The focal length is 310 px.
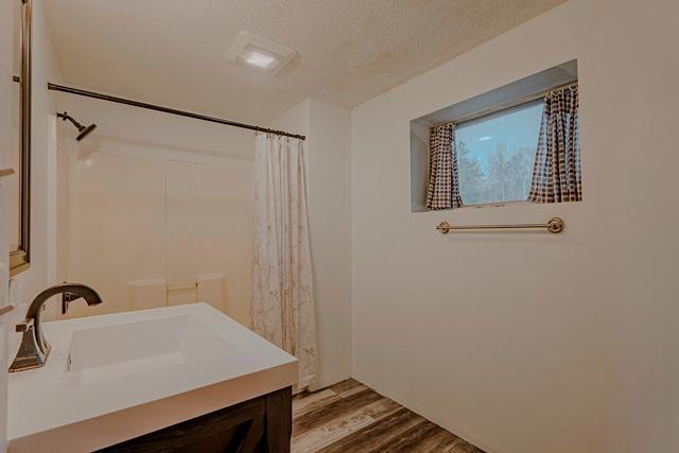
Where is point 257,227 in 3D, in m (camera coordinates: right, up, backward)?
(-0.59, -0.01, -2.23)

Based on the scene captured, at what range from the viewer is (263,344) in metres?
0.99

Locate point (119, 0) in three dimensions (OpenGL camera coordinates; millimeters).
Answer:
(-978, 1004, -1391)

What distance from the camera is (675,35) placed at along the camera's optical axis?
1.07m

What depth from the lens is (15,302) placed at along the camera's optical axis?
2.84 ft

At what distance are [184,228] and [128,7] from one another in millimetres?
1540

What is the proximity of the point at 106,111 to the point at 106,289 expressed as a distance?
50.4 inches

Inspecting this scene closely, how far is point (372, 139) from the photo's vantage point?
236 cm

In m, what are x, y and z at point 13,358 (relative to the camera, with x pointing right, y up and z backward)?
(-0.85, -0.34, -0.82)

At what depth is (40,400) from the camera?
675 mm

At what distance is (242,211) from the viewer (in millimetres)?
2854

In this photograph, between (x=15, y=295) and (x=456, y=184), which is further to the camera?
(x=456, y=184)

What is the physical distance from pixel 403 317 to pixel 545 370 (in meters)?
0.85

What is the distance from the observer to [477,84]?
1.72 m

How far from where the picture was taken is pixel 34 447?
1.85ft

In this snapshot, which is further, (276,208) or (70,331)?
(276,208)

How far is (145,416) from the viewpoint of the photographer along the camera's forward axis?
656 millimetres

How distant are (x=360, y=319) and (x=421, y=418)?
0.77m

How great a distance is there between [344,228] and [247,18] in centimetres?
151

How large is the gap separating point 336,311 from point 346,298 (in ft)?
0.42

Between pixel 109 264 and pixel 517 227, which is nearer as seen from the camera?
pixel 517 227

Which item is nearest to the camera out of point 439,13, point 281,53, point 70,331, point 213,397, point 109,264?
point 213,397

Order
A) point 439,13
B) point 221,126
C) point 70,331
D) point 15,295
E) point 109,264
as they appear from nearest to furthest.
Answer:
point 15,295 → point 70,331 → point 439,13 → point 109,264 → point 221,126
